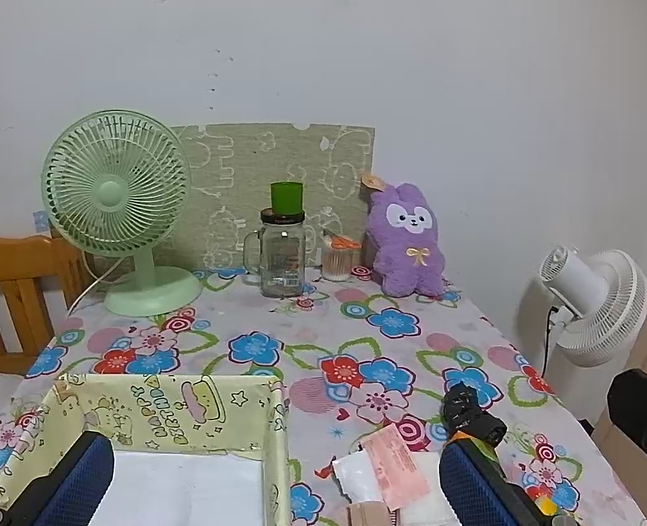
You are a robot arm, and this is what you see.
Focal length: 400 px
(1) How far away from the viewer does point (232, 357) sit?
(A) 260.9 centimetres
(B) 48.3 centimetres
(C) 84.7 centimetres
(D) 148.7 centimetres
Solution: (B) 48.3 centimetres
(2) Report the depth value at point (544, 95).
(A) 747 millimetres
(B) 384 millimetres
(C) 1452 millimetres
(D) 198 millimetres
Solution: (A) 747 millimetres
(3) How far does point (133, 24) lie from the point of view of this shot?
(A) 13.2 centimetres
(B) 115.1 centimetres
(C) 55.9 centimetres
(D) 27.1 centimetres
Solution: (C) 55.9 centimetres
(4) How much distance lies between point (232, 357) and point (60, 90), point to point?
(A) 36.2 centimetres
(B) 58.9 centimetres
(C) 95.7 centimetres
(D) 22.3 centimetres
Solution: (B) 58.9 centimetres
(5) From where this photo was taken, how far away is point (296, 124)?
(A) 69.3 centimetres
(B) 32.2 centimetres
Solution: (A) 69.3 centimetres
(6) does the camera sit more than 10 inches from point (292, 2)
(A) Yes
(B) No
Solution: (A) Yes
